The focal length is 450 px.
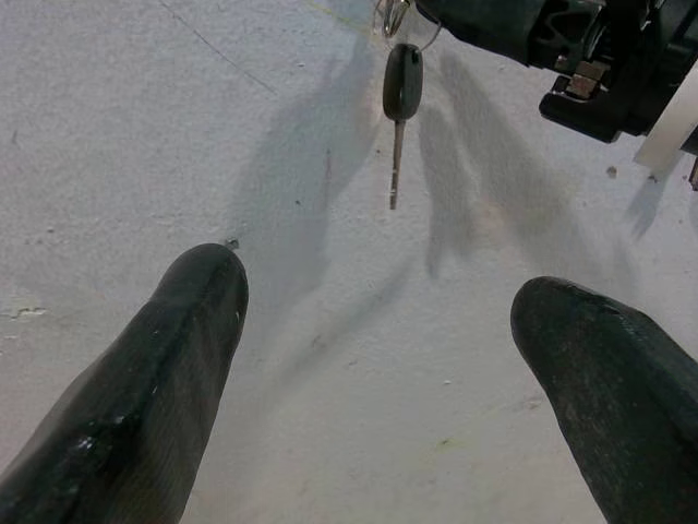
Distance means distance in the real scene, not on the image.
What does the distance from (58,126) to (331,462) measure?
0.281 m

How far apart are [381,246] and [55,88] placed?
0.596 feet

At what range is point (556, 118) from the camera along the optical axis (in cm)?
16.3

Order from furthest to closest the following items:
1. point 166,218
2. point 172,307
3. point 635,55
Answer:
point 166,218 > point 635,55 > point 172,307

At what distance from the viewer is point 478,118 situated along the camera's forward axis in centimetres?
25.3

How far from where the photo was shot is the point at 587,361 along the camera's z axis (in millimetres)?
76

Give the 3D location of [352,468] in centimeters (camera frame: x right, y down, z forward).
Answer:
(-0.1, 16.4, 34.6)

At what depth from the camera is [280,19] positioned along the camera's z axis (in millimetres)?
210

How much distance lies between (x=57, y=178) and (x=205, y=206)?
0.070 m

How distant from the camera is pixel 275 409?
304 mm

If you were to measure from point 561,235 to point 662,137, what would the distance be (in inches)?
6.45

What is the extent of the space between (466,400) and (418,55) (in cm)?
25.4

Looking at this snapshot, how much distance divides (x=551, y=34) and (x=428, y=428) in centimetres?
28.6

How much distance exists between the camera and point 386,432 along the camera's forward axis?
1.111 feet

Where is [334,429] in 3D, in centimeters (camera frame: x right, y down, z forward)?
(-1.4, 12.4, 32.4)

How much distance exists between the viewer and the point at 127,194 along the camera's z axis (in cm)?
22.5

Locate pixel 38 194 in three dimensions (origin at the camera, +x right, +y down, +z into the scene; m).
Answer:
(-0.154, -0.031, 0.215)

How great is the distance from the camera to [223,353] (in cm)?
8.7

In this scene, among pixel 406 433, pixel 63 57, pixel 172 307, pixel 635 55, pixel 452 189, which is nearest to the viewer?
pixel 172 307

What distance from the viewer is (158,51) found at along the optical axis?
0.203 meters

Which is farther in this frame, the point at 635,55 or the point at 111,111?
the point at 111,111

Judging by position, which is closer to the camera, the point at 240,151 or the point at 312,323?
the point at 240,151

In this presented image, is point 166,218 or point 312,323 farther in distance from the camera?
point 312,323
